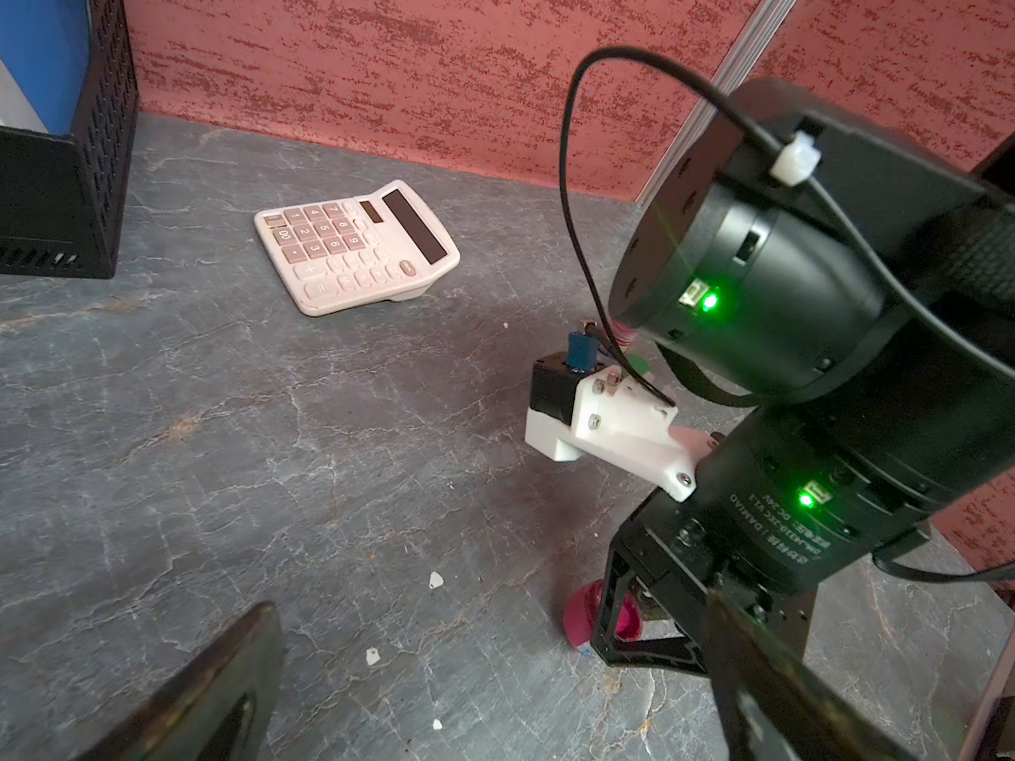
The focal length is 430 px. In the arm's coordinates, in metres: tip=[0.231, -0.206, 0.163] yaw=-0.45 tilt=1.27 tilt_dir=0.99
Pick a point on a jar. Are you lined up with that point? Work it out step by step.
Jar: pixel (581, 616)
Where the gripper would land if lowered vertically: (364, 725)
Offset right in the picture: about 0.108 m
Offset up in the picture: about 0.049 m
Picture right, in the arm's axes = (cos(yaw), sin(yaw)) = (cos(-0.45), sin(-0.45)) = (0.900, -0.435)
Picture up, in the arm's axes = (-sin(yaw), cos(yaw)) = (0.435, 0.900)
Move = offset right * picture right + offset up * picture up = 0.108 * (0.900, -0.435) + 0.049 * (0.435, 0.900) = (0.119, -0.003) m
Target = tip + move = (0.231, -0.206) + (0.119, -0.003) = (0.350, -0.209) m
Length of the move = sqrt(0.119^2 + (-0.003)^2) = 0.119 m
Lined up (within 0.02 m)? 0.119 >= 0.02, so no
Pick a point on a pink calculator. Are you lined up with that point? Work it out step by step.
Pink calculator: pixel (356, 247)
Where the gripper would land if lowered vertically: (364, 725)
Offset right in the picture: about -0.075 m
Offset up in the picture: about 0.304 m
Picture right, in the arm's axes = (cos(yaw), sin(yaw)) = (cos(-0.45), sin(-0.45)) = (0.900, -0.435)
Picture up, in the arm's axes = (-sin(yaw), cos(yaw)) = (0.435, 0.900)
Move = offset right * picture right + offset up * picture up = -0.075 * (0.900, -0.435) + 0.304 * (0.435, 0.900) = (0.065, 0.306) m
Target = tip + move = (0.231, -0.206) + (0.065, 0.306) = (0.296, 0.100) m
Length of the move = sqrt(0.065^2 + 0.306^2) = 0.313 m
Lined up (within 0.02 m)? 0.313 >= 0.02, so no
